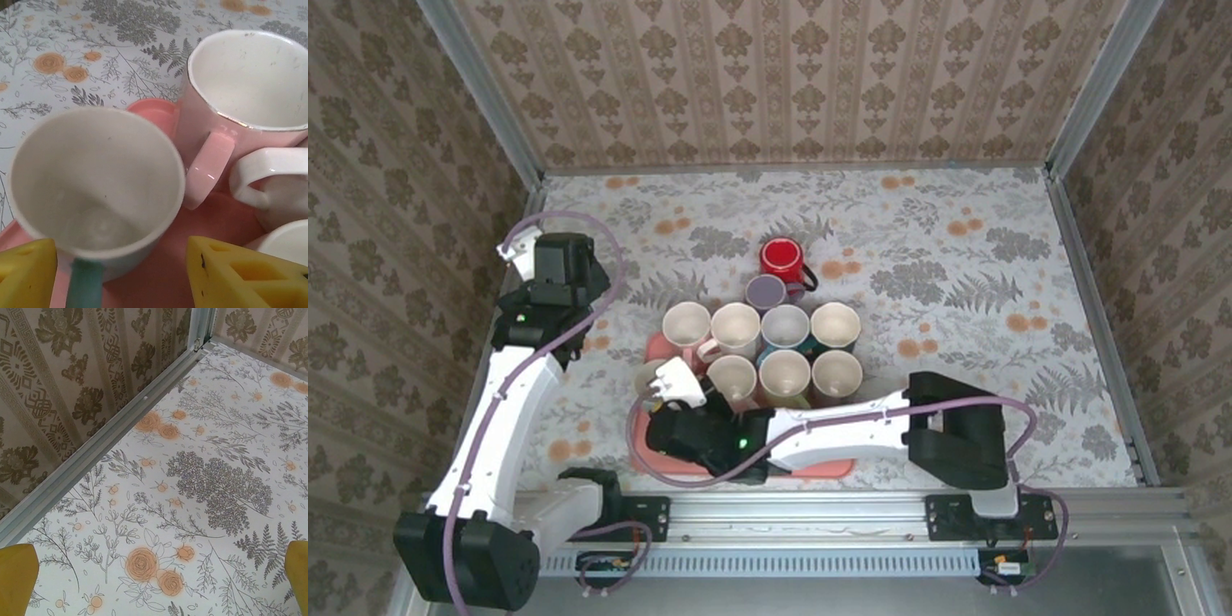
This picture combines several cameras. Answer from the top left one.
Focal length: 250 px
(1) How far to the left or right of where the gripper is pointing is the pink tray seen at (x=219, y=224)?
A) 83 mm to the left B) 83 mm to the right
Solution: B) 83 mm to the right
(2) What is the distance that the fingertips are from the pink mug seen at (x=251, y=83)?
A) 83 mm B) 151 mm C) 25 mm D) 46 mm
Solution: B) 151 mm
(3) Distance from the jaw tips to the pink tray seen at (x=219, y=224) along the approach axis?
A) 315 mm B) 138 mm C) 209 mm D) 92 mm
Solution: D) 92 mm
